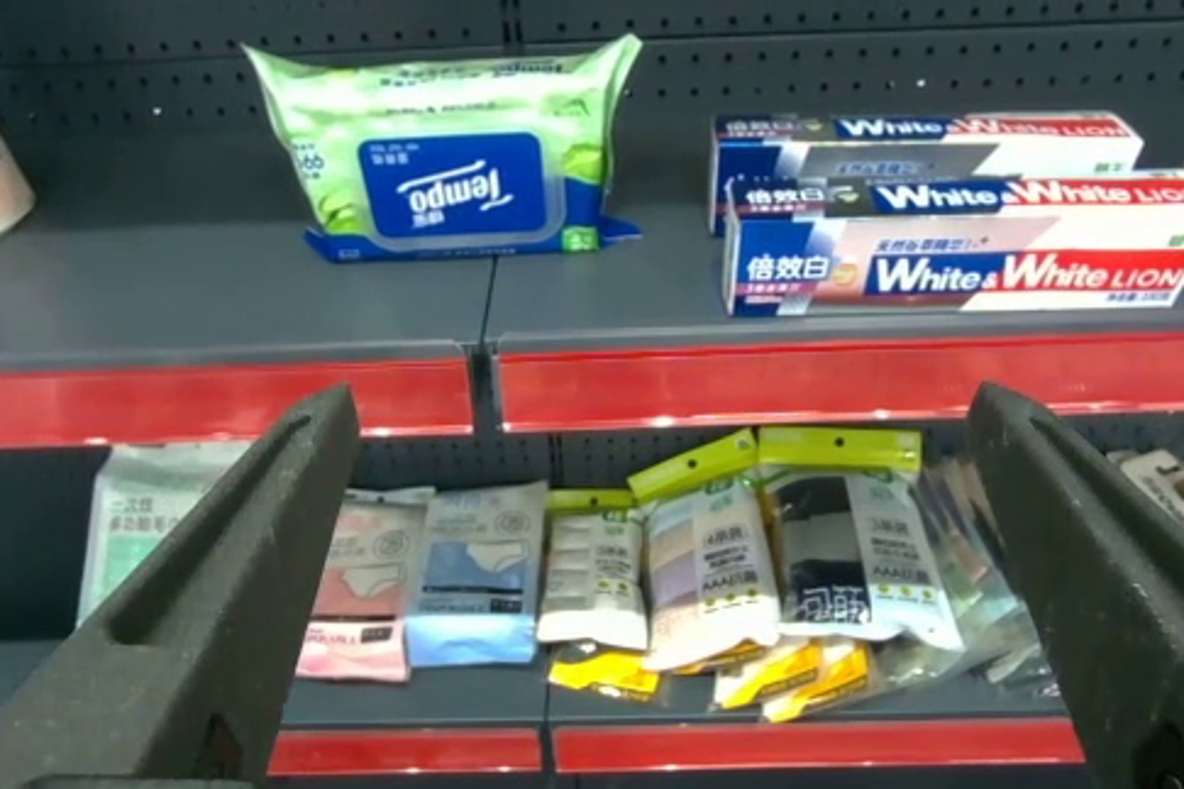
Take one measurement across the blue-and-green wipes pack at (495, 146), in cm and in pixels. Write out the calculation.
Physical size ≈ 16.4 cm
Edges: (292, 154), (612, 143)
Size in the image = sqrt((612 - 292)^2 + (154 - 143)^2) = 320 px
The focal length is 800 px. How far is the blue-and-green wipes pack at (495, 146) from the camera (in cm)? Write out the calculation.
Depth = focal length * physical size / size in the image = 800 * 16.4 / 320 = 41.0 cm
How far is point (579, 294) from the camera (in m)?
0.418
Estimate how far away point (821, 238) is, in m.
0.365
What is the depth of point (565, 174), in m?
0.420
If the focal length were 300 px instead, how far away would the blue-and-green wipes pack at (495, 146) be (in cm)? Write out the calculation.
Depth = focal length * physical size / size in the image = 300 * 16.4 / 320 = 15.4 cm
